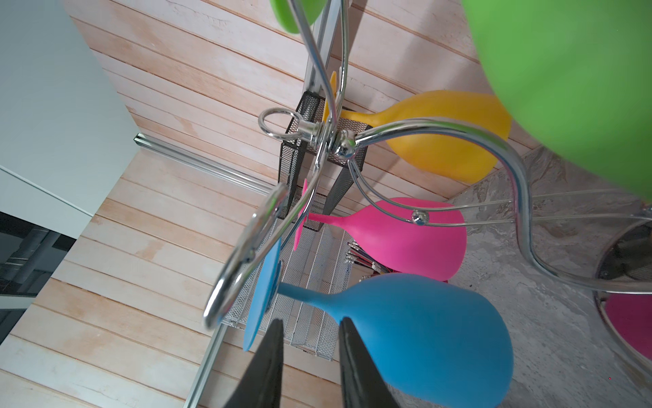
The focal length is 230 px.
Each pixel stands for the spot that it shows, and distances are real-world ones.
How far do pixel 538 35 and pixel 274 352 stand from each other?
0.118 metres

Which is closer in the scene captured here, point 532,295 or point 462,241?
point 462,241

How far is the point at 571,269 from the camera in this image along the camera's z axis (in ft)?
0.876

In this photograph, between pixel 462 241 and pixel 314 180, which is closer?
pixel 314 180

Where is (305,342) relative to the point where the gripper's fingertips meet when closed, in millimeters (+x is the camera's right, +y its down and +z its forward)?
(-10, 298, 504)

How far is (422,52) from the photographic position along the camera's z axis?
1.094ft

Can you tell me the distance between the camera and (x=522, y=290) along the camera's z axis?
1.019ft

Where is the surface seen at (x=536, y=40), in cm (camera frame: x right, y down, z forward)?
(6.5, -4.3, 6.5)

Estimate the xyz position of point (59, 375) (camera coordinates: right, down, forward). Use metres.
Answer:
(-0.630, 0.414, 0.572)

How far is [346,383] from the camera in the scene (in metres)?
0.078

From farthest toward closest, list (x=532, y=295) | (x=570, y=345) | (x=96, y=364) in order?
(x=96, y=364) > (x=532, y=295) > (x=570, y=345)

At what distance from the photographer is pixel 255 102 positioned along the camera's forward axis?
0.529 m

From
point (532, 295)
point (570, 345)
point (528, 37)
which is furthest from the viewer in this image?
point (532, 295)

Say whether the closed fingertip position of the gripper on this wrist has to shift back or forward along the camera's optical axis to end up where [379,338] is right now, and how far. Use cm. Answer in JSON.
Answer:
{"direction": "forward", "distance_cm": 5.1}

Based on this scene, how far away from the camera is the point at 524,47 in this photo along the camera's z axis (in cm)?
6.8

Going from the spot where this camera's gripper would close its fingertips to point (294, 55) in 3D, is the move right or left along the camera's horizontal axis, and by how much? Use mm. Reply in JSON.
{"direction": "left", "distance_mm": 27}

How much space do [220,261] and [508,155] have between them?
741 mm

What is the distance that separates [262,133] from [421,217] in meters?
0.513

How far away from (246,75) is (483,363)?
53.4 cm

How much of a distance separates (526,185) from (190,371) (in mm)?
789

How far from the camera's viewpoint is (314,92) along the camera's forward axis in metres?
0.392

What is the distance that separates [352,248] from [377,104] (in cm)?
27.8

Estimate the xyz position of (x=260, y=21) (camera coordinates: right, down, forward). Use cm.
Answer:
(-8.1, -27.7, 37.8)

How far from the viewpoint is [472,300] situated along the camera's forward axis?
0.159 m

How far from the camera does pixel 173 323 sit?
0.645 m

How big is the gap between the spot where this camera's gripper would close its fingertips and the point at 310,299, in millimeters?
66

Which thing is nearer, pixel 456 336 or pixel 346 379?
pixel 346 379
